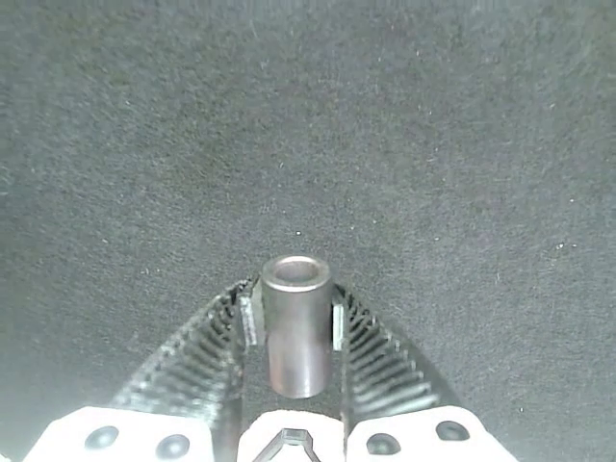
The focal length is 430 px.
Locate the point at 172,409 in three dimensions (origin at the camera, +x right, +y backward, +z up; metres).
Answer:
(-0.028, -0.081, -0.033)

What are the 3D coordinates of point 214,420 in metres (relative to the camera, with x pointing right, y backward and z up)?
(-0.020, -0.081, -0.035)

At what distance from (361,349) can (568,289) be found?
0.421 ft

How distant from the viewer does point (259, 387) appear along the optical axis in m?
0.215

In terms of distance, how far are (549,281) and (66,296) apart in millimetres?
212

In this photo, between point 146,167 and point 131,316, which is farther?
point 131,316

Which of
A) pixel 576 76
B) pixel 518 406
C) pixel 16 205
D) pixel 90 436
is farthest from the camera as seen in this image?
pixel 518 406

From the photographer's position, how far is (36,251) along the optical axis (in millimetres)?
186

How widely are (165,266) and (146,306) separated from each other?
24 millimetres

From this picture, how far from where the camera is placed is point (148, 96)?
0.520 feet

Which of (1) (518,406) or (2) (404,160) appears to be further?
(1) (518,406)

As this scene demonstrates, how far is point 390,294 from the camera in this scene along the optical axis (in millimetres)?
190

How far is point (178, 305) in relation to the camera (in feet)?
0.642

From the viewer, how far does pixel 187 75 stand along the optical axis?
15.5 cm

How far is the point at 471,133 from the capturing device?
0.161 m

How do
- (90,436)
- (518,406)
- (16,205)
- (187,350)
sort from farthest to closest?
(518,406) → (16,205) → (187,350) → (90,436)

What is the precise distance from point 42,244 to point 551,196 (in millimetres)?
210

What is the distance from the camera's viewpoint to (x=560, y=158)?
16.4cm

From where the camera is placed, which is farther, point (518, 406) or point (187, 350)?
point (518, 406)

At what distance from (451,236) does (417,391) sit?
10.1cm

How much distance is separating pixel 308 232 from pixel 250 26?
0.259 feet

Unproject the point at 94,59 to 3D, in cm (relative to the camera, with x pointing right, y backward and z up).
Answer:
(-8.0, -15.4, 6.1)

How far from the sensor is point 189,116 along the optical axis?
0.529 ft
